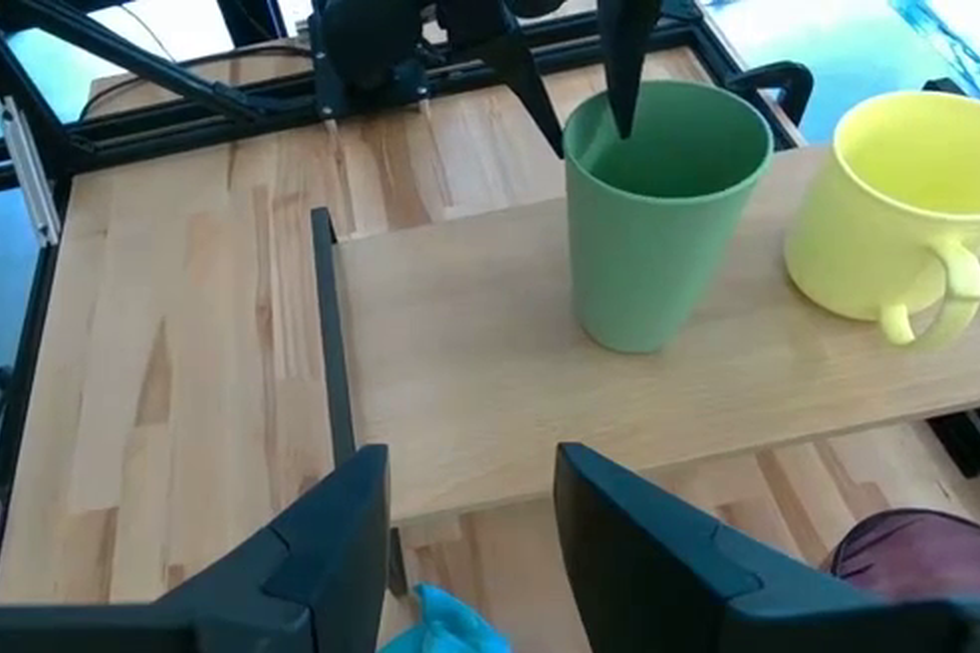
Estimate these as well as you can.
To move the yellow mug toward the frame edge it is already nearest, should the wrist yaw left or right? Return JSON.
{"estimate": "left"}
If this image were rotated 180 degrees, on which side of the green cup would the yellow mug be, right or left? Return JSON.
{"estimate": "left"}
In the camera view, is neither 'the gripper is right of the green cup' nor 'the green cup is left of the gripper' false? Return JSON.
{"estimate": "no"}
